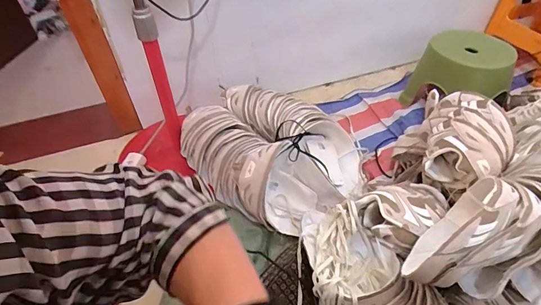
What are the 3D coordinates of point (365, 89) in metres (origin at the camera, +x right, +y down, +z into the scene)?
(0.413, -0.274, 1.515)

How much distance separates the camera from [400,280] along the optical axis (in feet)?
2.095

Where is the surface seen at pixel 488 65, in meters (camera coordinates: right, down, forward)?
(0.724, -0.288, 1.160)

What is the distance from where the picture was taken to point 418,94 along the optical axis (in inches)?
50.45

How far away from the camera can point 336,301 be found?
0.631 meters

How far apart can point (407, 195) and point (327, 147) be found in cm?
33.1

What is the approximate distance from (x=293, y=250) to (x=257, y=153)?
0.257 m

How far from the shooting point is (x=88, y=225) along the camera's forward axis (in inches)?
9.52

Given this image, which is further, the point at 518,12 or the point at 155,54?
the point at 518,12

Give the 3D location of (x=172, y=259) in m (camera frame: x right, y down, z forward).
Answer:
(-0.076, 0.083, 0.274)

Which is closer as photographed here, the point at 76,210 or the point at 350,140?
the point at 76,210

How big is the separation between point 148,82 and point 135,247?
105.0 cm

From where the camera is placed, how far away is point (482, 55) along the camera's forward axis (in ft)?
3.784

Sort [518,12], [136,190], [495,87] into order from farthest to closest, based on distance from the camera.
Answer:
1. [518,12]
2. [495,87]
3. [136,190]

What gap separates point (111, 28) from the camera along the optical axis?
113.1cm

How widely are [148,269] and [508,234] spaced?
55.5 centimetres

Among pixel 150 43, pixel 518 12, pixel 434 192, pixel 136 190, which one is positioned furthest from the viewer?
pixel 518 12

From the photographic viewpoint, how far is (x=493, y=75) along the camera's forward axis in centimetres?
116.6

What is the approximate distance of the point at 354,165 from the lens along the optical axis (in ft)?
3.273

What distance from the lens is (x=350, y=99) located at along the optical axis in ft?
4.676

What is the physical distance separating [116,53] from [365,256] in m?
1.059

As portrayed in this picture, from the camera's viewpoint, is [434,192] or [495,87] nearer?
[434,192]

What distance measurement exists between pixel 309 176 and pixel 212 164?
0.302 metres
